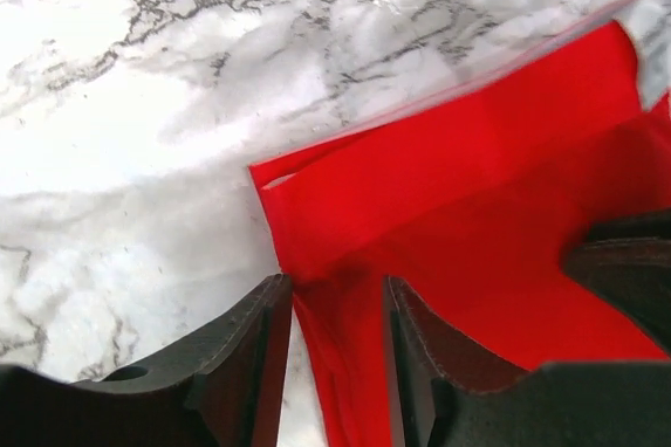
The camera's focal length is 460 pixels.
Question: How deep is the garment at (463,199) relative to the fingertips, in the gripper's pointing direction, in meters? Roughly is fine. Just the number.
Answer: 0.03

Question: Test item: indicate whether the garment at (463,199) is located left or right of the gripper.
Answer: right

